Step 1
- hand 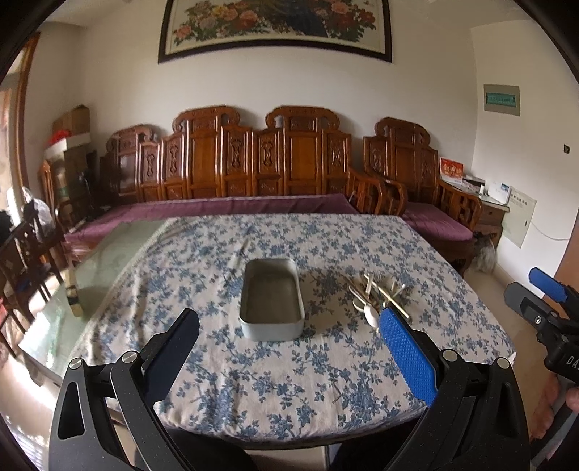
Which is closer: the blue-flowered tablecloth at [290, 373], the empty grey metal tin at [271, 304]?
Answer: The blue-flowered tablecloth.
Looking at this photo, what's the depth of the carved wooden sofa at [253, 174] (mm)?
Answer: 1479 mm.
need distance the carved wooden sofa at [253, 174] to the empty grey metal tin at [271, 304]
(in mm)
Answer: 1193 mm.
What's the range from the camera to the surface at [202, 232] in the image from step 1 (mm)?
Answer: 784 mm.
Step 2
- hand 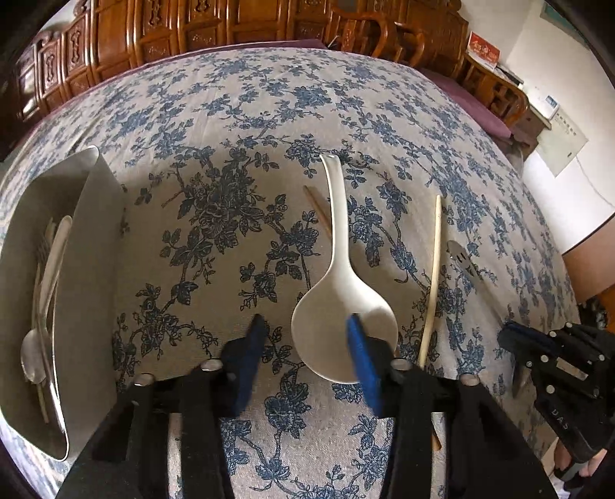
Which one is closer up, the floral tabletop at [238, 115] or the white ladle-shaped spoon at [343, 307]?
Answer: The white ladle-shaped spoon.
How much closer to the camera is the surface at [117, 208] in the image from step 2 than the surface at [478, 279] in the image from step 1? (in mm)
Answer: 1172 mm.
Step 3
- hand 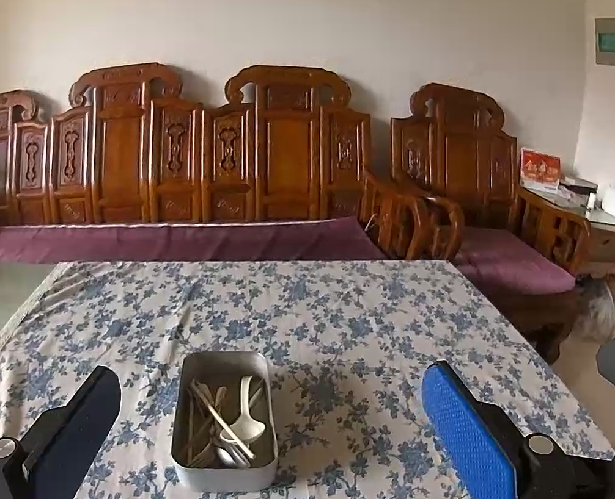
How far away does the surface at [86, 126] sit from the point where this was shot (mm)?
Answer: 1362 mm.
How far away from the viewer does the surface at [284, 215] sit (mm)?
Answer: 1569 mm.
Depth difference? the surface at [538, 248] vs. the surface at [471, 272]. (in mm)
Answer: 346 mm.
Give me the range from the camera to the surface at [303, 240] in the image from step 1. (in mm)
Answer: 749 mm.
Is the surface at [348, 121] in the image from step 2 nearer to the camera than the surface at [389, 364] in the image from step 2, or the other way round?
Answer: The surface at [389, 364] in the image from step 2.
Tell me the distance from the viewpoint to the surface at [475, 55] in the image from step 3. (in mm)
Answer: 1534 mm.
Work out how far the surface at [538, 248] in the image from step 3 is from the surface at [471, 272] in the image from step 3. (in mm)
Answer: 638 mm.
